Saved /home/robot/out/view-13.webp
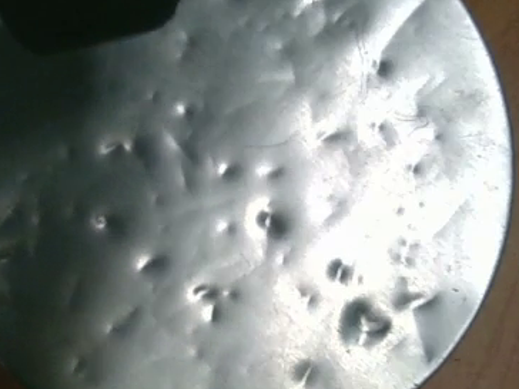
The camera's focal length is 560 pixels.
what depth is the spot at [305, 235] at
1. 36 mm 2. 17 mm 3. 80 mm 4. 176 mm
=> 3
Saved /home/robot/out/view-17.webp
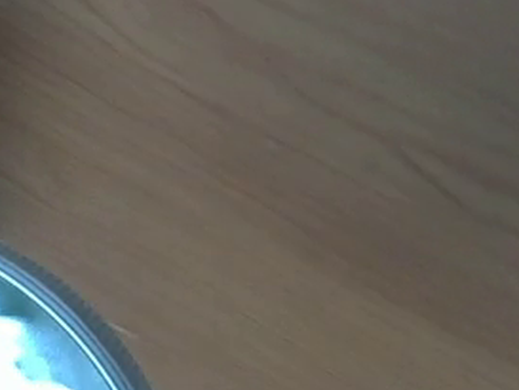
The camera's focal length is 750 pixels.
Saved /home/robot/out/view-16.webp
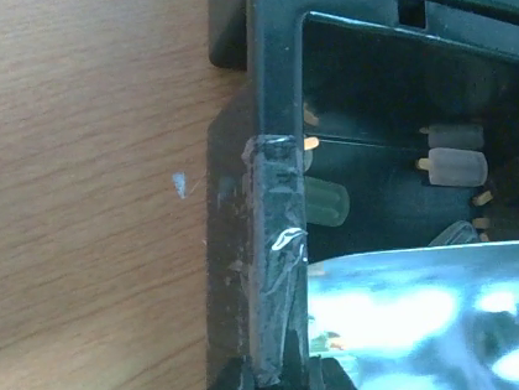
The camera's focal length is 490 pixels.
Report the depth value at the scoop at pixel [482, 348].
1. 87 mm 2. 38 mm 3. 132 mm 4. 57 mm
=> 3
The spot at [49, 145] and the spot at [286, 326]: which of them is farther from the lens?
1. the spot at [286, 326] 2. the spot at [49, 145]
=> 2
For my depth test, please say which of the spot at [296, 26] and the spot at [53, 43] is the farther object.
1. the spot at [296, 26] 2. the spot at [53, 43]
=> 2
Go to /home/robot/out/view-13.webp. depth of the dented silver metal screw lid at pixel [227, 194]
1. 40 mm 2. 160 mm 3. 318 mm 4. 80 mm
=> 4
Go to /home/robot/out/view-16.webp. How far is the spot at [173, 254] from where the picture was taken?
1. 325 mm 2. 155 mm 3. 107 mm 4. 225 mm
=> 2
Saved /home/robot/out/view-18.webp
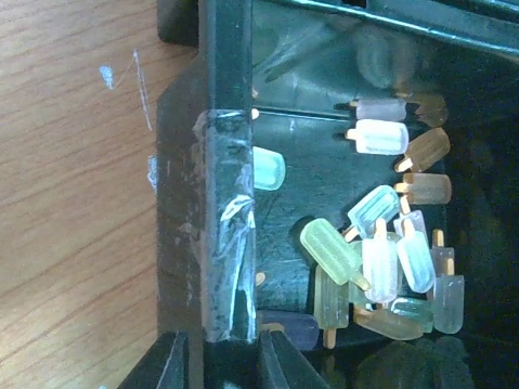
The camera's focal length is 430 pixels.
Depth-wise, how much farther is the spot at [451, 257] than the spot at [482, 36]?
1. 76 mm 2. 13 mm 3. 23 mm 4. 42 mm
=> 1
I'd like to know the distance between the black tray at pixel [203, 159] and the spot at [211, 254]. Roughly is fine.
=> 20 mm
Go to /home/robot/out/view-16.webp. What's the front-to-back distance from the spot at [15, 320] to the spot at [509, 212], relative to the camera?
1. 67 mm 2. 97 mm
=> 1
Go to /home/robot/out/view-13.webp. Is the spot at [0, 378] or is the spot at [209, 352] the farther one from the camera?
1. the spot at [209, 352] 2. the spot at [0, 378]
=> 2
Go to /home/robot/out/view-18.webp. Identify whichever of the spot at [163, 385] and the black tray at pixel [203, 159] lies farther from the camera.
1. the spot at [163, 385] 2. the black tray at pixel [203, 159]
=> 2
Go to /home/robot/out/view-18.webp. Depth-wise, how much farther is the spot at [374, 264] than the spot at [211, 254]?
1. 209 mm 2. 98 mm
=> 2
